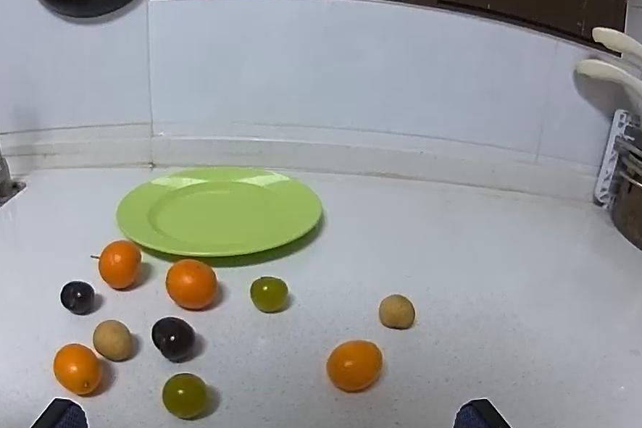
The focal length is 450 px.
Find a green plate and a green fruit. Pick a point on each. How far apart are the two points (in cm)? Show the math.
Green plate: pixel (205, 211), depth ≈ 48.7 cm
Green fruit: pixel (185, 393), depth ≈ 24.5 cm
Offset across the image ≈ 13.7 cm
Depth offset = 48.7 - 24.5 = 24.2 cm
Straight-line distance = √(offset across the image² + depth offset²) = √(13.7² + 24.2²) = 27.8 cm
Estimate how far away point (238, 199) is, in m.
0.513
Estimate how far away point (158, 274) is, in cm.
38.9
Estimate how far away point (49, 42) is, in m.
0.540
